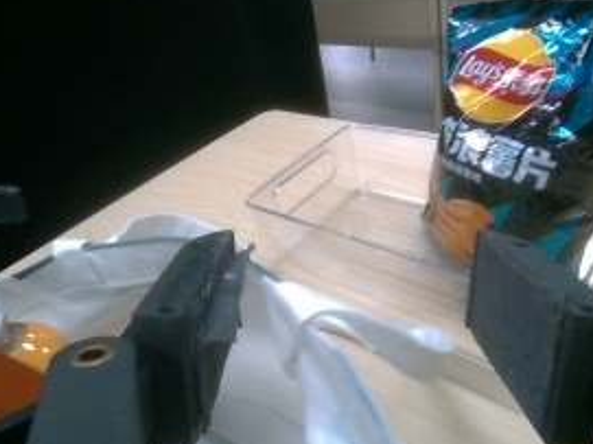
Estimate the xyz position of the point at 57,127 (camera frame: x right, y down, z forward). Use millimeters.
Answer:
(-634, -250, 1284)

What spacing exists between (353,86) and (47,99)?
1575 mm

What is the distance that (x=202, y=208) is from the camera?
55.8 cm

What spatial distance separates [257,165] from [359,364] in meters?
0.347

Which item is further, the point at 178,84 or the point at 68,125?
the point at 178,84

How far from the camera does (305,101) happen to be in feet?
5.192

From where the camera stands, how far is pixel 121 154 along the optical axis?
4.713 ft

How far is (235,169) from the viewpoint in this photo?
0.624 m

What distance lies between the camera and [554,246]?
0.289m

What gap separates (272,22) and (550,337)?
154.8cm

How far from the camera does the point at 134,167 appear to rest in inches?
58.29

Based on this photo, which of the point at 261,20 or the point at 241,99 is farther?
the point at 241,99

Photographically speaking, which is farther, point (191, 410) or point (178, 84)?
point (178, 84)

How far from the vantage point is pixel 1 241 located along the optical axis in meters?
1.240

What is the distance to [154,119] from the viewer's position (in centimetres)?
148.5

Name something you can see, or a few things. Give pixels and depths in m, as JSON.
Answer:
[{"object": "tray", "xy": [329, 189], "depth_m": 0.524}]

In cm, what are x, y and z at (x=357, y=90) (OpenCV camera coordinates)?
(30.8, -65.7, 239.2)

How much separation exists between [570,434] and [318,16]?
2102 mm
